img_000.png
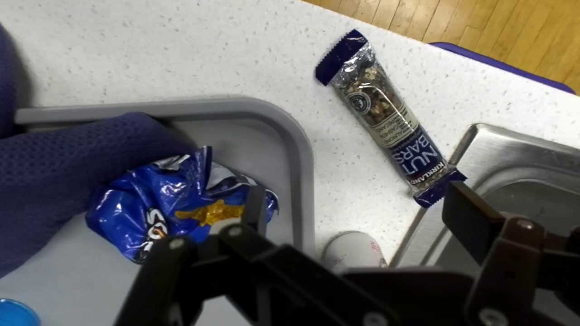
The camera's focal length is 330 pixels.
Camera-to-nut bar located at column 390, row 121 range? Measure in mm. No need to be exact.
258 mm
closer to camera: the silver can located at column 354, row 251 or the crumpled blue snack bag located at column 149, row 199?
the crumpled blue snack bag
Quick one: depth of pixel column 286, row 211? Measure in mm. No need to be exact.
311 mm
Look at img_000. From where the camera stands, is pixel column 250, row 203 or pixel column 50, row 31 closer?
pixel column 250, row 203
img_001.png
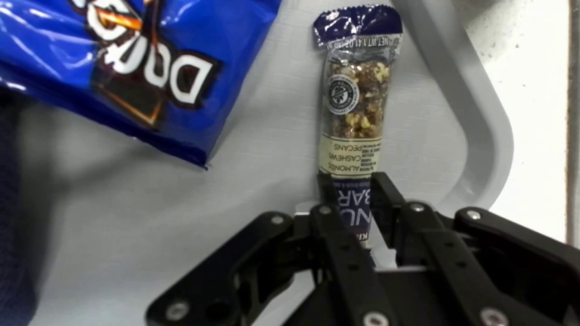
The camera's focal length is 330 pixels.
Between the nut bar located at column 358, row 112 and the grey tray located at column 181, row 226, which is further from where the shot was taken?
the grey tray
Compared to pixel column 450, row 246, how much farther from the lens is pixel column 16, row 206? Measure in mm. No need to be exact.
79 mm
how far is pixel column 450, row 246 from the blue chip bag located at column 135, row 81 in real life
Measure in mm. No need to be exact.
118 mm
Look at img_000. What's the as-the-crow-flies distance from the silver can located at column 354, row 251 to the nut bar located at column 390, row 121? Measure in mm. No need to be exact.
119 mm
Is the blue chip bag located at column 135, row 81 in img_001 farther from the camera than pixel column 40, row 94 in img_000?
no
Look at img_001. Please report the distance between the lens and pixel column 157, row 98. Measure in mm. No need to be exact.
130 mm
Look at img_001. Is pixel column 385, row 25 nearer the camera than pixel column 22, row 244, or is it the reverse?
pixel column 385, row 25
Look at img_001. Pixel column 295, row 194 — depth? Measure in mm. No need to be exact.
211 mm
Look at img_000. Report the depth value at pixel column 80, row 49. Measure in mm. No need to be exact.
252 mm
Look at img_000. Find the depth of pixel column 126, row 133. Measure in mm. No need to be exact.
236 mm
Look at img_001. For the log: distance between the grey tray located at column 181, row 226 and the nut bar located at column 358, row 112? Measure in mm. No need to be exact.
130 mm
